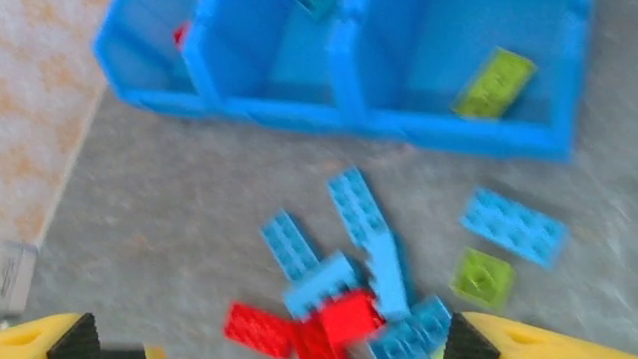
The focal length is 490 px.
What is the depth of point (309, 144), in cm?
47.5
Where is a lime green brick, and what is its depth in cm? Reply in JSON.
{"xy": [493, 82], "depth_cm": 38.6}
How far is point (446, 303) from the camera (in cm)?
36.2
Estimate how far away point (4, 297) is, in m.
0.265
